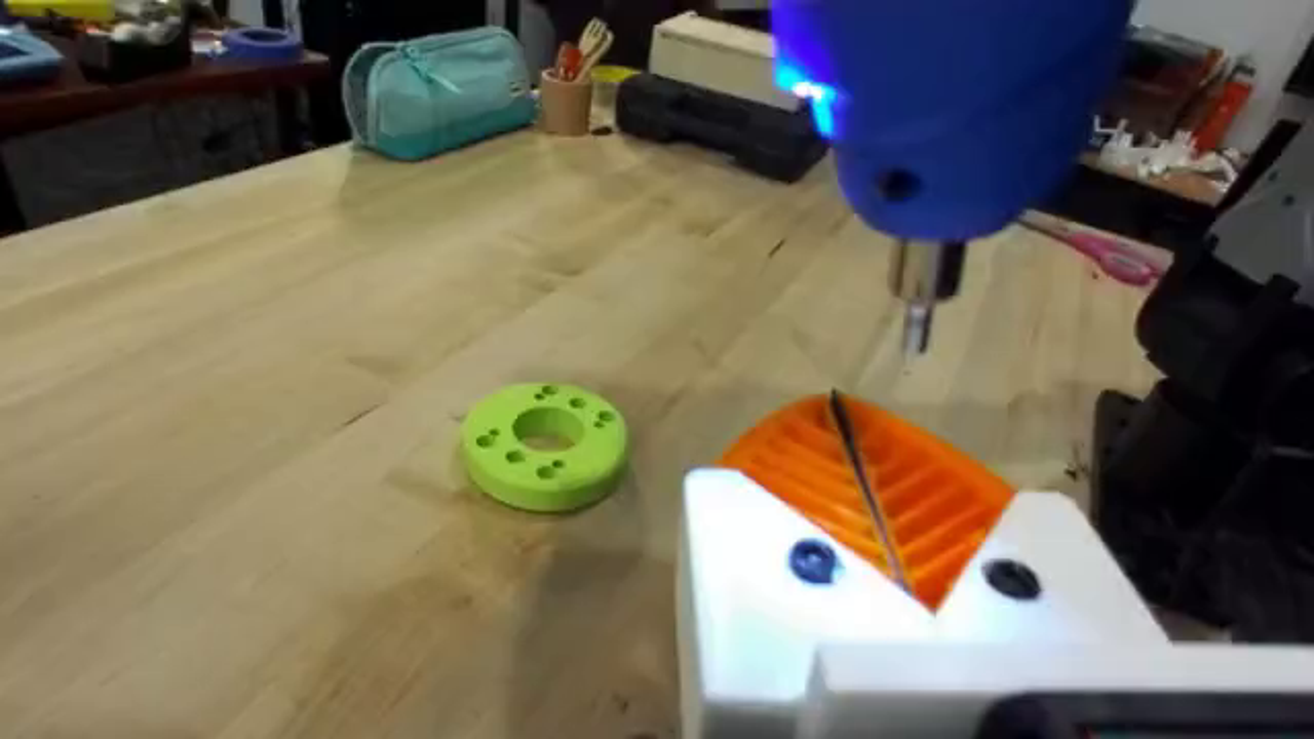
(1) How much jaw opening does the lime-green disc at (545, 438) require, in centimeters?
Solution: 8.5 cm
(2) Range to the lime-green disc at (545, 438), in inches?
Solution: 16.7 in
